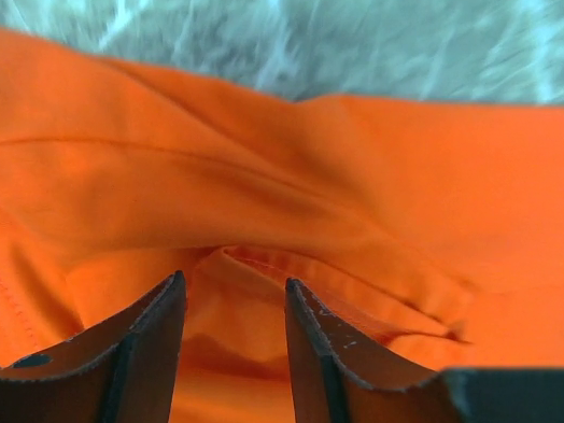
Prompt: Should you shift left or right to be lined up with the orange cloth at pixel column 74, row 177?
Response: left

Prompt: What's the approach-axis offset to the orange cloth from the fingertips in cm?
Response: 0.8

